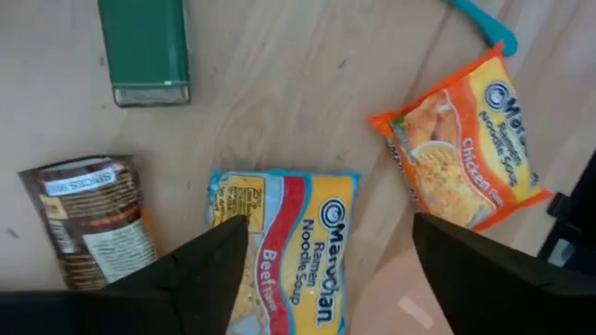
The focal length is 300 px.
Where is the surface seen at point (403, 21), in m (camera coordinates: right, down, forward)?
(0.082, -0.118, 0.237)

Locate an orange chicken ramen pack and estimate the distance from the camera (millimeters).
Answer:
[466, 140], 234 millimeters

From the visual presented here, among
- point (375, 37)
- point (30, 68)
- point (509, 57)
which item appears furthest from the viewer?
point (509, 57)

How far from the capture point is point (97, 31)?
190 mm

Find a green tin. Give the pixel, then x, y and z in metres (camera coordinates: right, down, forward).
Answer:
[144,46], at (-0.083, -0.066, 0.160)

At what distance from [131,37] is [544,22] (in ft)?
1.096

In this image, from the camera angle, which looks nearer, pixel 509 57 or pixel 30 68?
pixel 30 68

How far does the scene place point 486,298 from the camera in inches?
2.76

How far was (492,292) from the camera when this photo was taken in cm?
6.8

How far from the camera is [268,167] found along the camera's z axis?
0.772ft

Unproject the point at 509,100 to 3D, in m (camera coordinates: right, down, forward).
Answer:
(0.169, -0.057, 0.241)

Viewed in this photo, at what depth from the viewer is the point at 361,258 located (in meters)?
0.273

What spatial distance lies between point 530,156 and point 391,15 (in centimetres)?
20.2

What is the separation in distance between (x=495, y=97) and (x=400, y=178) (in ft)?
0.321

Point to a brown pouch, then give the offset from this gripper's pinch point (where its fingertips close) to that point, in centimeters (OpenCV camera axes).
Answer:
(88, 219), offset (-14.4, 1.2, 8.0)

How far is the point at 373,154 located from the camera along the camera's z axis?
25.5 cm

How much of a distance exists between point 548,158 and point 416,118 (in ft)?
0.590

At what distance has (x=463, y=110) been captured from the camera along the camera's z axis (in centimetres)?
23.4

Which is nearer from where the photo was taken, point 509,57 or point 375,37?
point 375,37

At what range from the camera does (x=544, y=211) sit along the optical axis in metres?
0.317
